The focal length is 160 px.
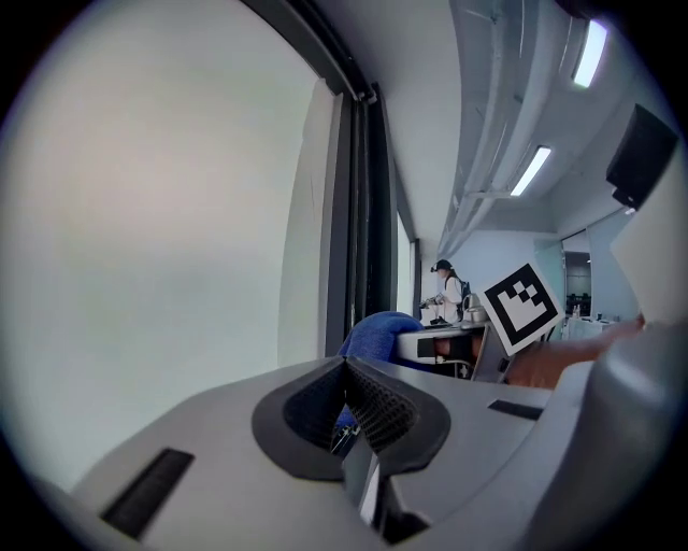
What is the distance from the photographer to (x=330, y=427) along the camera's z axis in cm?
8.1

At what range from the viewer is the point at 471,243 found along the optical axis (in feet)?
10.374

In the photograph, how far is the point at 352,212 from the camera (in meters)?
0.270

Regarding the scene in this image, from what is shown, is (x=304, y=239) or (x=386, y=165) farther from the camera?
(x=386, y=165)

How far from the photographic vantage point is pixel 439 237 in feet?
5.620

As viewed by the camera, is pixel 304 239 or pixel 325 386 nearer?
pixel 325 386

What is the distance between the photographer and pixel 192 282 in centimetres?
11.6

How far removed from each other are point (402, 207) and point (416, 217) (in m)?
0.304

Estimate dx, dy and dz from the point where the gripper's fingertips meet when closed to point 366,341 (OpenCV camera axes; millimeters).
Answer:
(16, 15, 54)

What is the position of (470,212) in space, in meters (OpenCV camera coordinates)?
(1.389, -0.711, 1.451)

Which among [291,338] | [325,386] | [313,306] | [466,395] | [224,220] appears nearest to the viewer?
[466,395]

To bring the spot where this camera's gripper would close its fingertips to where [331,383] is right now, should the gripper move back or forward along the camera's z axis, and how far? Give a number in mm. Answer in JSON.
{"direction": "back", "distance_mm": 24}

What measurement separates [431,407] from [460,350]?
111 mm

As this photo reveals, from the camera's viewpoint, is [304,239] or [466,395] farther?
[304,239]

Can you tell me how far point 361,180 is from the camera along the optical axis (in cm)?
26.8

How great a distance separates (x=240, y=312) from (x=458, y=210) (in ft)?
6.584

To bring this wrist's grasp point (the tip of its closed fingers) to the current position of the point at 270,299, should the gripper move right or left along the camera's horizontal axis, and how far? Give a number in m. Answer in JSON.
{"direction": "left", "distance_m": 0.100}

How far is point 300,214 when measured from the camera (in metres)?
0.239

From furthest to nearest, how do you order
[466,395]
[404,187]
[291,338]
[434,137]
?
[404,187]
[434,137]
[291,338]
[466,395]

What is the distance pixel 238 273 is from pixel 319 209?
0.609 ft

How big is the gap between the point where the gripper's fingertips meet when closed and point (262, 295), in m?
0.134

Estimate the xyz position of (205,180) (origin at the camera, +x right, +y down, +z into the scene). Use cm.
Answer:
(-13.5, -9.5, 11.7)

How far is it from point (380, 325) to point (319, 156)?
0.320 metres

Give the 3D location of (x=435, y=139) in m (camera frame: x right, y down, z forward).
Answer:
(0.384, -0.575, 0.501)

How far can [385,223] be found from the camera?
27.8 cm

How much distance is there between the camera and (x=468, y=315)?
0.136 m

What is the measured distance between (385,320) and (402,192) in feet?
3.328
